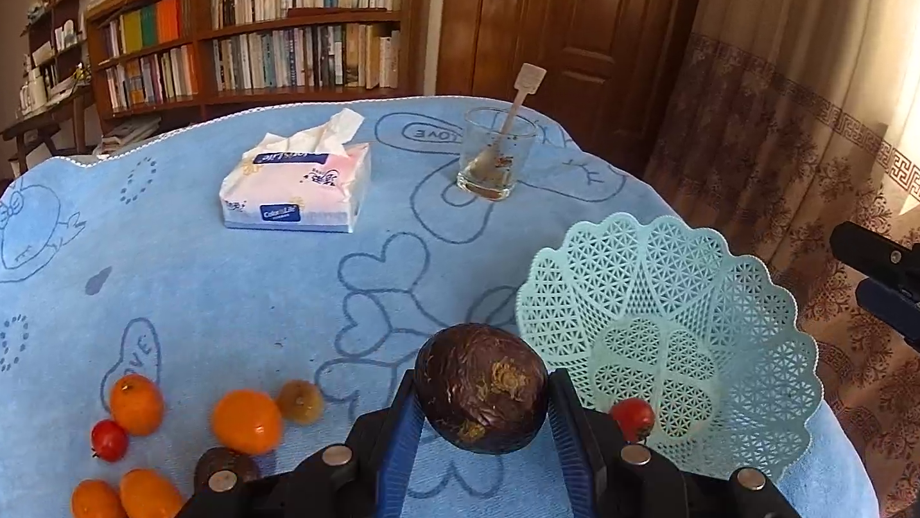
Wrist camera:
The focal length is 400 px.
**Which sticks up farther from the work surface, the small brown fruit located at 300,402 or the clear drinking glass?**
clear drinking glass

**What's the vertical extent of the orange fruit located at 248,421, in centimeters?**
2.8

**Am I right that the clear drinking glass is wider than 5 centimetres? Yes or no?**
yes

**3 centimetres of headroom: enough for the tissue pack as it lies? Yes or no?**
no

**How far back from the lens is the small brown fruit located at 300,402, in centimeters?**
19.1

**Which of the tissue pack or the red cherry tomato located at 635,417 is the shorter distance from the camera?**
red cherry tomato

